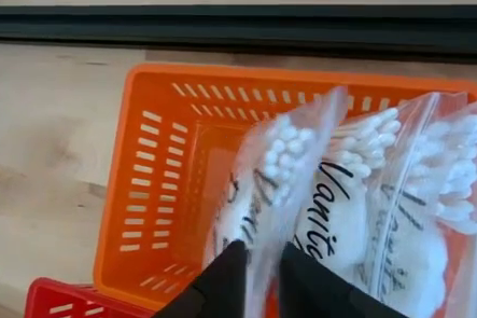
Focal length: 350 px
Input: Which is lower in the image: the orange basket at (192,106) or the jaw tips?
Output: The jaw tips.
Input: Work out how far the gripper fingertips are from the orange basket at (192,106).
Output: About 11.4 cm.
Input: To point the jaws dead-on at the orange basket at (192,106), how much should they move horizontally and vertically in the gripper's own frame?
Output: Left 3.1 cm and up 3.4 cm.
